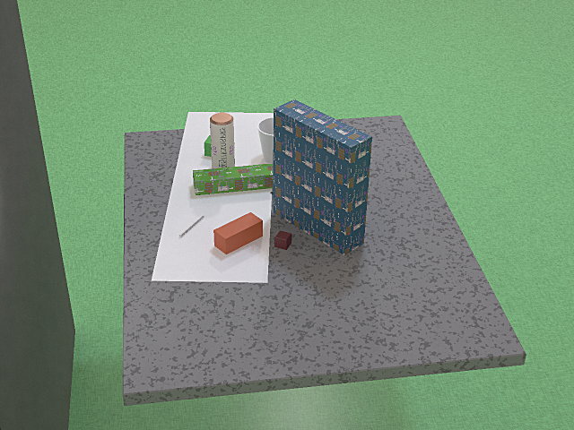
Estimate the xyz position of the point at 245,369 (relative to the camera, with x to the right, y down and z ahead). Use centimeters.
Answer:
(-7.1, 26.5, 148.4)

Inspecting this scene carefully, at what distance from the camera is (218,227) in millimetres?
1749

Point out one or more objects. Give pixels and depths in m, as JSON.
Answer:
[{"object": "box", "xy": [233, 179], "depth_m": 1.908}]

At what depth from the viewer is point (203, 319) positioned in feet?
5.21

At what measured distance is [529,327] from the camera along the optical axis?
8.291ft

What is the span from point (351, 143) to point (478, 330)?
412 mm

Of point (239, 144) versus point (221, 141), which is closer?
point (221, 141)

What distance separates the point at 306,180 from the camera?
68.30 inches

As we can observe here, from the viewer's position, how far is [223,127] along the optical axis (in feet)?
6.28

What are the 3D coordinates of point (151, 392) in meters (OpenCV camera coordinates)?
(-0.226, 0.296, 1.442)

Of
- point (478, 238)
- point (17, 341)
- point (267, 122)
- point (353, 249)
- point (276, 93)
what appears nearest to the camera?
point (17, 341)

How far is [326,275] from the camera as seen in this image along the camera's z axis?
1.69 m

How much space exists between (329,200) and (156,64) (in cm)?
241.2

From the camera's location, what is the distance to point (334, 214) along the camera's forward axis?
1.71 meters

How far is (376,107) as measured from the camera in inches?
142.40

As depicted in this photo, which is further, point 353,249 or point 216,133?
point 216,133

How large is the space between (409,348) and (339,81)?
2424mm

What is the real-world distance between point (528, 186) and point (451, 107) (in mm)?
629
